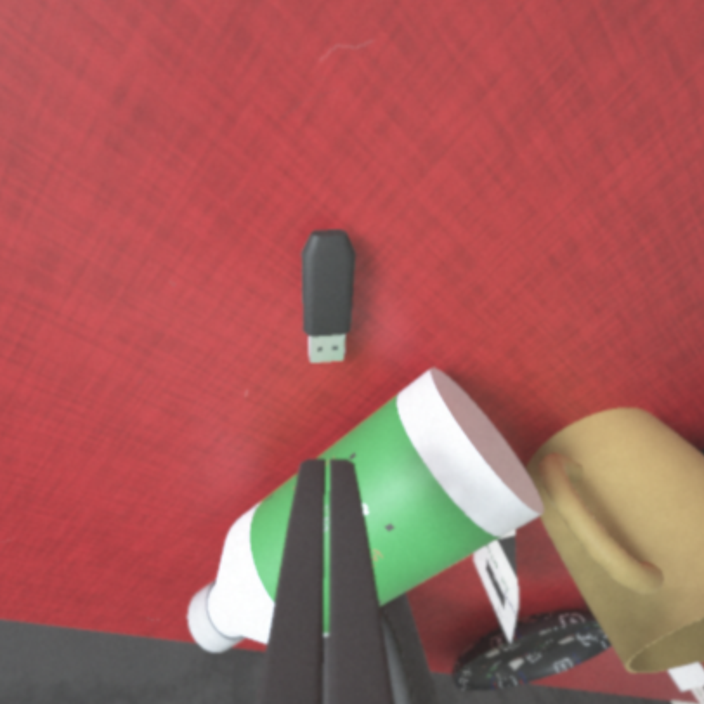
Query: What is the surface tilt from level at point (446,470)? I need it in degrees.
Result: 50
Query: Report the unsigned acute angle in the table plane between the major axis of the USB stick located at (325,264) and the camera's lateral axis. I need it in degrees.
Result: 87
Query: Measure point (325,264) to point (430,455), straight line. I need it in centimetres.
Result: 6.6
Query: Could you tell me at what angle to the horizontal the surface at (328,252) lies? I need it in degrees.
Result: 12
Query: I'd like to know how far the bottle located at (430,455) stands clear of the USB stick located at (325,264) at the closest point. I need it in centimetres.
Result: 2.4
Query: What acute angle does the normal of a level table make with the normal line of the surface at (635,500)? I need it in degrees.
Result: 88
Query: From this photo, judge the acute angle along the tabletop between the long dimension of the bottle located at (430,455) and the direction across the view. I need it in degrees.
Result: 42
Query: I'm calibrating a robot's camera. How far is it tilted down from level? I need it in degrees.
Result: 52
